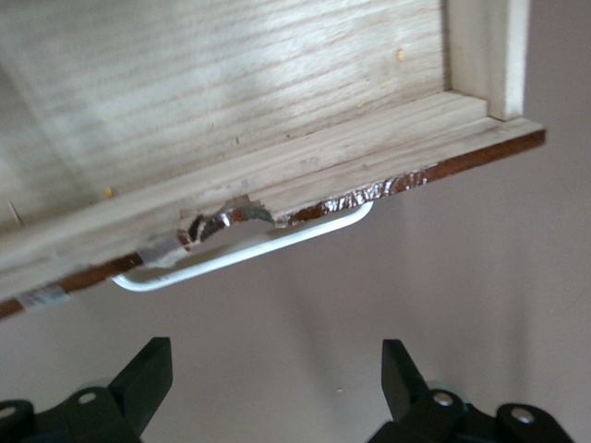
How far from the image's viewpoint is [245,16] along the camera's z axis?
8.32 inches

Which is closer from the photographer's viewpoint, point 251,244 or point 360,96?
point 360,96

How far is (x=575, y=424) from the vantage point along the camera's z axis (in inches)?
23.10

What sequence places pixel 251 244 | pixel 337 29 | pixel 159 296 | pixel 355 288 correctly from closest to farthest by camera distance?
pixel 337 29, pixel 251 244, pixel 159 296, pixel 355 288

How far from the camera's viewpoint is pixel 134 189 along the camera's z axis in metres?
0.24

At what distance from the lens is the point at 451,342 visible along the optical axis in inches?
18.63

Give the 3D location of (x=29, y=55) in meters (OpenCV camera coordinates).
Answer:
(-0.154, -0.097, 0.204)

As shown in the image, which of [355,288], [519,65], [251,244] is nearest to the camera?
[519,65]

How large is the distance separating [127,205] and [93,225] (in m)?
0.02

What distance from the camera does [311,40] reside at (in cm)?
22.0

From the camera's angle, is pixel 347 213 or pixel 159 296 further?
pixel 159 296

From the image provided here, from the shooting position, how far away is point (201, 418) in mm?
457

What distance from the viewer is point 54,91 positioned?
0.21 meters

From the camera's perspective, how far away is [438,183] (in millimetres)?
378

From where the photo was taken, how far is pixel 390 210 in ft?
1.26

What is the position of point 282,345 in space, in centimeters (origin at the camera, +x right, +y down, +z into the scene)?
(-2.0, 14.5, 43.2)

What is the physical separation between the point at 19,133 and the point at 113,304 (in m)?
0.21

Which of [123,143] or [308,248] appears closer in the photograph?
[123,143]

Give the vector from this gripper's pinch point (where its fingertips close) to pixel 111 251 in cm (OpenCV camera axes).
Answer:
(-8.2, -4.9, 1.2)

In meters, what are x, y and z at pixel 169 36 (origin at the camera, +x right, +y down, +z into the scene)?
(-0.076, -0.112, 0.210)

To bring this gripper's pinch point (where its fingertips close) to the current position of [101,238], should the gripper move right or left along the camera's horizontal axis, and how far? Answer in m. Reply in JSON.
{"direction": "left", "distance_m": 0.095}

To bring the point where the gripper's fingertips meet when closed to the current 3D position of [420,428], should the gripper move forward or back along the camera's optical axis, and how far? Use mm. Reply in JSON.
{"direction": "back", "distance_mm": 73}

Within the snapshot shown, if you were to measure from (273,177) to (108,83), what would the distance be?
0.12 m

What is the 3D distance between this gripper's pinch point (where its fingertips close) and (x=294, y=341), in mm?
280

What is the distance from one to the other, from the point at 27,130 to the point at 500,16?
273 mm

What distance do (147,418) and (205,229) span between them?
86 mm

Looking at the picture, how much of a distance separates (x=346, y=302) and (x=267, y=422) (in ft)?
0.69
